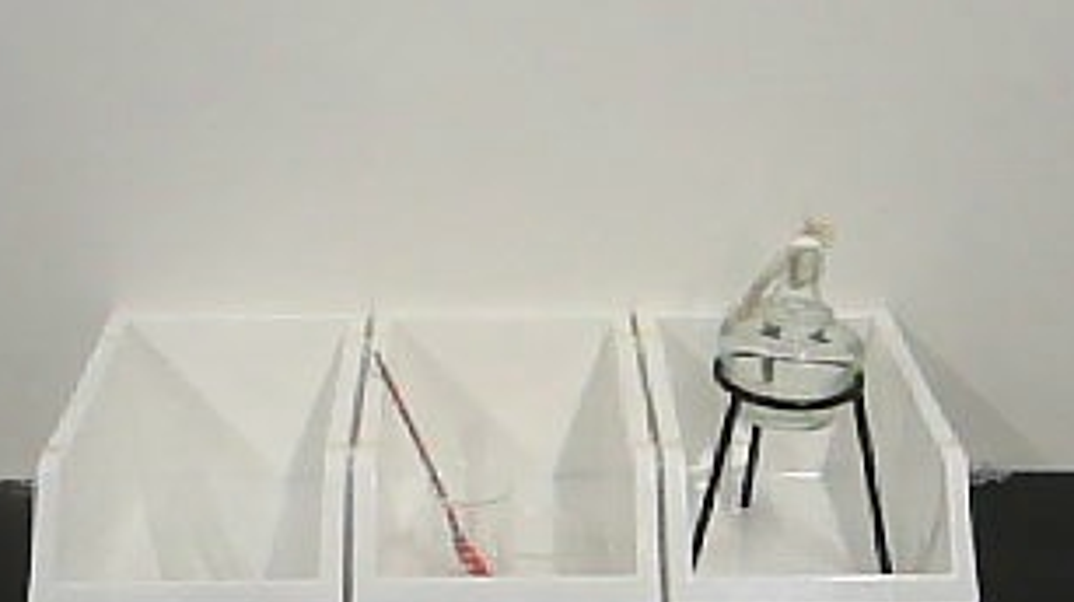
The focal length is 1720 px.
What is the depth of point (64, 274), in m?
1.017
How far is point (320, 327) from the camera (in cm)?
103.3
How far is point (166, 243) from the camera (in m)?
1.015
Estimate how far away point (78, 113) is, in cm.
97.9
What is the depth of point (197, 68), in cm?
97.0
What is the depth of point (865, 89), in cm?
98.2
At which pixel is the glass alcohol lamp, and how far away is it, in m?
(788, 358), 0.937 m
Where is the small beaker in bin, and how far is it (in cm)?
(439, 551), 98.7 cm
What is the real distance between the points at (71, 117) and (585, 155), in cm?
29.5
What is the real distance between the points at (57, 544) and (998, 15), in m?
0.587
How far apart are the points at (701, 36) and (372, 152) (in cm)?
19.9
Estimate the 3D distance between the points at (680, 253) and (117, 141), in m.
0.333
